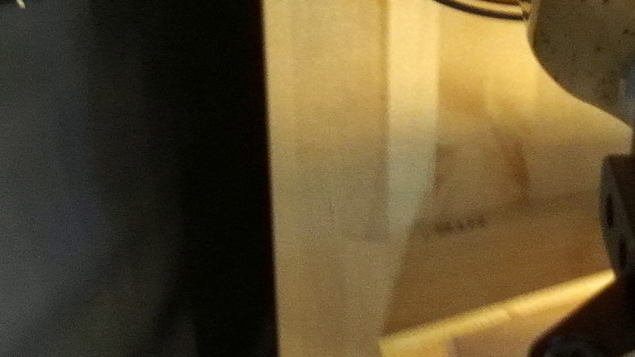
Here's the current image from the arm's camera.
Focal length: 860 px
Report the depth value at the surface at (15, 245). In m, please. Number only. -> 0.570
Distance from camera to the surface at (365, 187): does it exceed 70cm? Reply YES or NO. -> NO
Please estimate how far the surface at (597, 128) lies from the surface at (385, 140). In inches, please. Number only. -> 4.9
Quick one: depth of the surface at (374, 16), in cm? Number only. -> 47.9
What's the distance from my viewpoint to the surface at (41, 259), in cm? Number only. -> 59.8
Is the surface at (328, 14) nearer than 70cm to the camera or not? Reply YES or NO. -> YES
